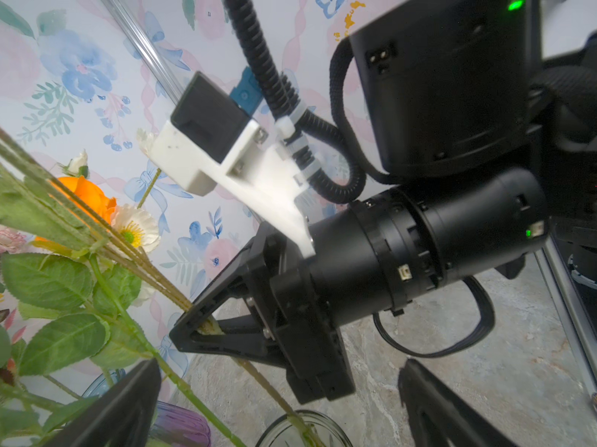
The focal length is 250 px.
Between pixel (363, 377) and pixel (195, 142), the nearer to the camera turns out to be pixel (195, 142).
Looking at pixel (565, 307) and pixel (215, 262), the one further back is pixel (215, 262).
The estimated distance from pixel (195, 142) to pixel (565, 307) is 49.6 cm.
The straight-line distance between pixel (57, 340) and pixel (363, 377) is 40.7 cm.
